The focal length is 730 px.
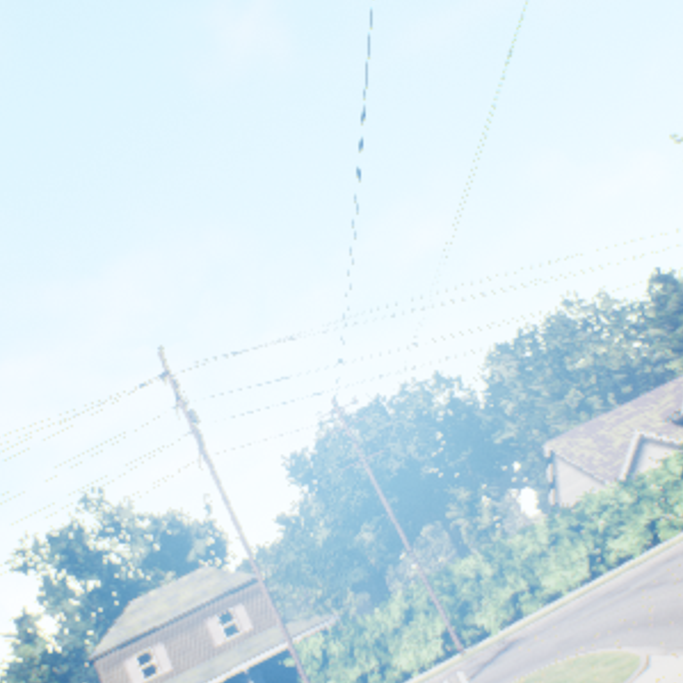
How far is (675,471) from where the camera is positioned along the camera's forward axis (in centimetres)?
3395

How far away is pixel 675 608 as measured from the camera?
1764 centimetres

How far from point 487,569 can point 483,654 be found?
4.77 metres

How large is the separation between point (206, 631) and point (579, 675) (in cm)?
3055

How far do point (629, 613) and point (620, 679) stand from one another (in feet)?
24.2

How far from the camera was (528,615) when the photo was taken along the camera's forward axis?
30723 millimetres

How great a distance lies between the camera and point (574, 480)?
49010mm

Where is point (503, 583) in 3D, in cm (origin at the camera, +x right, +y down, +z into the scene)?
(712, 1083, 3143)

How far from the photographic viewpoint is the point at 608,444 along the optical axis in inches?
1875

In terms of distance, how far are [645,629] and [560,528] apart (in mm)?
16044

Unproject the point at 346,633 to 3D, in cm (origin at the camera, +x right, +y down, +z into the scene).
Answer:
(19, 1245, 2977)

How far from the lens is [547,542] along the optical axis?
32063 millimetres

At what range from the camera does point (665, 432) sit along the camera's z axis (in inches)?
1845

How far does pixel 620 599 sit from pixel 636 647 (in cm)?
809

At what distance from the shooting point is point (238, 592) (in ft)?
138

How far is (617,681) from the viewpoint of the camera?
13249mm

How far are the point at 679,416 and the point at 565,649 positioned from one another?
31.9m

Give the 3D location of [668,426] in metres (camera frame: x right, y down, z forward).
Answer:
(21.22, 5.82, 47.49)
